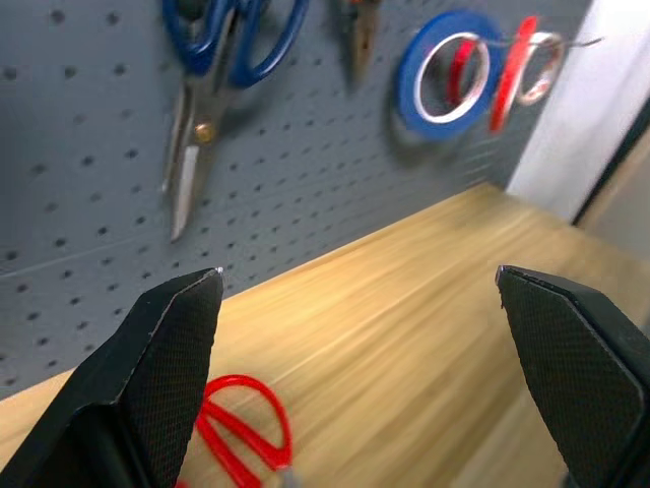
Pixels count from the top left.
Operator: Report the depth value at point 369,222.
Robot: 0.475 m
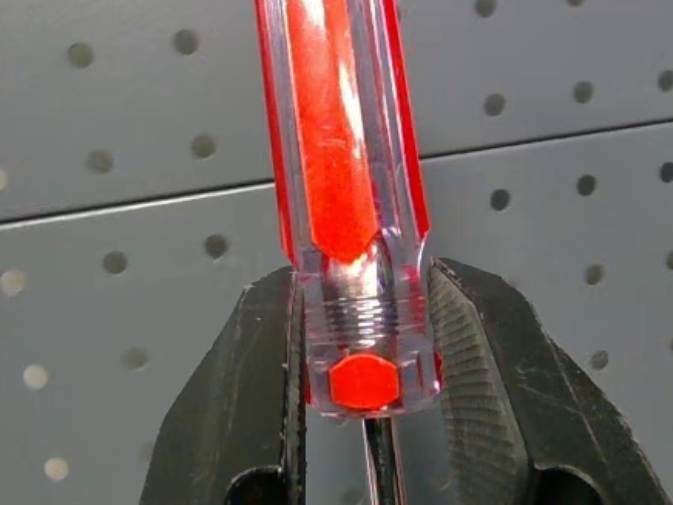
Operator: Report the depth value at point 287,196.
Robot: 0.102 m
